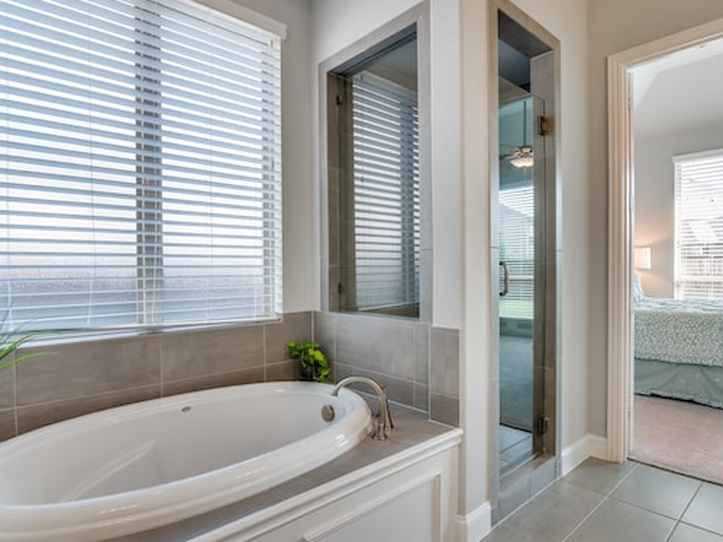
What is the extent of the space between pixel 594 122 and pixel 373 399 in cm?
210

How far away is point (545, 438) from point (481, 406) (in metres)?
0.77

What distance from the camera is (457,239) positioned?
1743 mm

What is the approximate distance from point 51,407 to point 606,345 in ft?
9.43

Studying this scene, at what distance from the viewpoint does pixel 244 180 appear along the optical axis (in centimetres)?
224

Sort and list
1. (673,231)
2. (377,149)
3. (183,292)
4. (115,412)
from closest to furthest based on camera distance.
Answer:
1. (115,412)
2. (183,292)
3. (377,149)
4. (673,231)

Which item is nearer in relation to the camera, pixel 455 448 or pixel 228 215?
pixel 455 448

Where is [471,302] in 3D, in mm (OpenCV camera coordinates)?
(451, 131, 1768)

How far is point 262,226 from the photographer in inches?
91.9

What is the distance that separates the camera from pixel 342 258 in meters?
2.46

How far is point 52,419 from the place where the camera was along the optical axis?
1.59m

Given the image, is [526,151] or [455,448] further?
[526,151]

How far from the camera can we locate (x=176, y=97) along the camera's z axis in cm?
197

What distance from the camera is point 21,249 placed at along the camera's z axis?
156cm

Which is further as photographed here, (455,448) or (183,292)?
(183,292)

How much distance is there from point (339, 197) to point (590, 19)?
1850 millimetres

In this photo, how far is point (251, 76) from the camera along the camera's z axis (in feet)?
7.39

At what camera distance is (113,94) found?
5.85 feet

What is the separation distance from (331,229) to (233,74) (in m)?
0.99

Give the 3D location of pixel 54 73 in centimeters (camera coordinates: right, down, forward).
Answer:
(-128, -82, 162)

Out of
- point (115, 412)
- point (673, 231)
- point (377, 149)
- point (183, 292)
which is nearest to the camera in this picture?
point (115, 412)

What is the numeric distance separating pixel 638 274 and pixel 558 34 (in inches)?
188

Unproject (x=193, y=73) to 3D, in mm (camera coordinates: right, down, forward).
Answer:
(-858, -1002, 2034)
